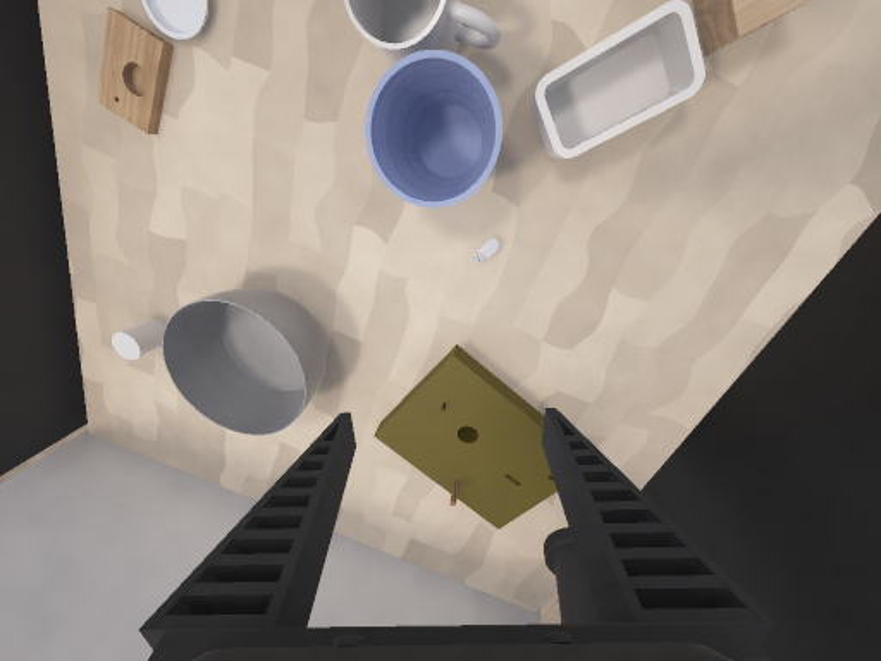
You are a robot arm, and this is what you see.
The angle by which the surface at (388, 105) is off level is 82°.
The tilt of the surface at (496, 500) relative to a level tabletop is 0°.
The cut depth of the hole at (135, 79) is 1.0 centimetres.
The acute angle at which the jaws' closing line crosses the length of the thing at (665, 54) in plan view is 25°.
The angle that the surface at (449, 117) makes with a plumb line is 90°.
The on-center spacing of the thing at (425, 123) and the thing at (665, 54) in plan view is 13.0 centimetres.
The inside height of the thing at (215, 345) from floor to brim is 7.3 centimetres.
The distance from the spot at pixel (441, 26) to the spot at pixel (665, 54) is 17.1 centimetres.
